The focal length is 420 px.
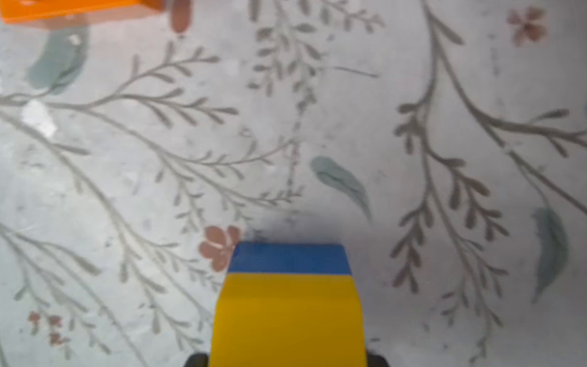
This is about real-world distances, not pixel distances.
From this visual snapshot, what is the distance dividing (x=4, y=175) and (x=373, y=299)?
0.112m

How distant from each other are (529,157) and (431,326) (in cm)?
5.5

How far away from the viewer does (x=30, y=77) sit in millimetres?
110

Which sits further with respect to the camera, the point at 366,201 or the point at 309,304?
the point at 366,201

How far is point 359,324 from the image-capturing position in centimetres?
9.3

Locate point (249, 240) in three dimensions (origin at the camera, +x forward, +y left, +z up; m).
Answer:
(0.124, 0.013, -0.015)

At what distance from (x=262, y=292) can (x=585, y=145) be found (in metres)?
0.099

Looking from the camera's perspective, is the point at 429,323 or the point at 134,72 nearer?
the point at 134,72

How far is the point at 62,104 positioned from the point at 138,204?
33mm

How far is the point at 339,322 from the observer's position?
9.3 centimetres

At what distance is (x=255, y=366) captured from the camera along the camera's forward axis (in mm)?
89

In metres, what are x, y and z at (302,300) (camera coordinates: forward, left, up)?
(0.095, -0.002, -0.024)

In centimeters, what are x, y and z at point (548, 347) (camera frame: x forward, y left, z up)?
(13.5, -7.9, -4.7)

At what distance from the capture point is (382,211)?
0.123 m

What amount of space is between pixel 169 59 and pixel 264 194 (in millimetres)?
44

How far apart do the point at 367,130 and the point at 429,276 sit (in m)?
0.046

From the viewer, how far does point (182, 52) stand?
11.0cm

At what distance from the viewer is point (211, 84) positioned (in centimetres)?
11.2

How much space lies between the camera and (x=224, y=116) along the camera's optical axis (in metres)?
0.115

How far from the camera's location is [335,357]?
0.294ft
